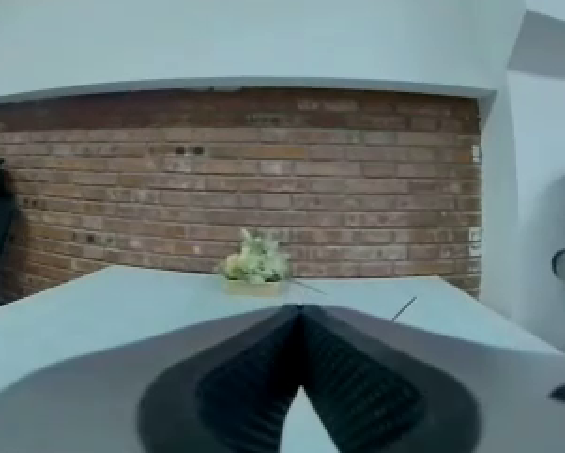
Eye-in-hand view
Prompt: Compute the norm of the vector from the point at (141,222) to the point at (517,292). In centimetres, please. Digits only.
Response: 132.3

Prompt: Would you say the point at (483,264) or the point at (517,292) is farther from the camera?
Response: point at (483,264)

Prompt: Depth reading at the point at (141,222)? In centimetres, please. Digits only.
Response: 102.1

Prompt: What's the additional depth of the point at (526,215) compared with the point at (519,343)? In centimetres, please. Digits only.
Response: 27.5

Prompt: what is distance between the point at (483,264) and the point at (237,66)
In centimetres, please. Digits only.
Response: 113.0

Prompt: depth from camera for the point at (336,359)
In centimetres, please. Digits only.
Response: 8.0

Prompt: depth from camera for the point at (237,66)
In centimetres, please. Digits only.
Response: 80.1

